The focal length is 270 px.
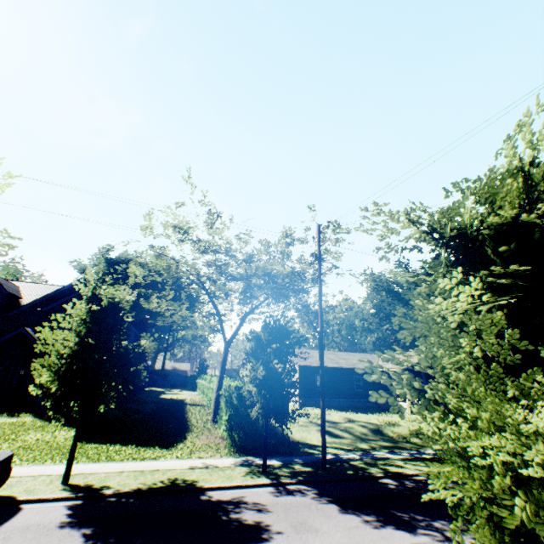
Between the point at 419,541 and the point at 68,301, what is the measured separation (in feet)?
79.5

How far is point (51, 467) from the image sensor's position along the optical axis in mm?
10602

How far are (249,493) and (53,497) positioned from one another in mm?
6013

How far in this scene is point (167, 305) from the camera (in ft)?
62.0

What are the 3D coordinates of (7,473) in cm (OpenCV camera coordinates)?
(-807, 613, 829)

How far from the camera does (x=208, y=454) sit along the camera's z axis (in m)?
13.6

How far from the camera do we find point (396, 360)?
9.67 ft

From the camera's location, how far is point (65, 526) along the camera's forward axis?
22.7 ft

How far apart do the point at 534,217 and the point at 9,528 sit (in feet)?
39.3

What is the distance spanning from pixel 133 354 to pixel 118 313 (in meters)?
1.86

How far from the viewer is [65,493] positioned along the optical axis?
27.9 ft

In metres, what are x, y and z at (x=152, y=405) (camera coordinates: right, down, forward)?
(-10.70, 11.91, 24.36)

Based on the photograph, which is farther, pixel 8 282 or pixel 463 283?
pixel 8 282

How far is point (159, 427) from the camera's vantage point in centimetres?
1658

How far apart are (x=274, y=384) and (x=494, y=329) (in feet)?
33.3

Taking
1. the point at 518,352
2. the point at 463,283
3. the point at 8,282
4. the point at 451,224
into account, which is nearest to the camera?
the point at 518,352

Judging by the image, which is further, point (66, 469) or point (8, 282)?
point (8, 282)

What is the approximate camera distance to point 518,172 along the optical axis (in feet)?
8.82

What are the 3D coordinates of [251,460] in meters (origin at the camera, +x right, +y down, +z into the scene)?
(-0.96, 8.71, 12.59)

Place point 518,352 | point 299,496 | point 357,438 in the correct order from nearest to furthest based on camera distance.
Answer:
point 518,352 → point 299,496 → point 357,438

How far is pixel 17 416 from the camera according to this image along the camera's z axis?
16.9m

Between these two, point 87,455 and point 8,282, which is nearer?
point 87,455

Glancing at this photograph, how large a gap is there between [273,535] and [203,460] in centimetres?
651
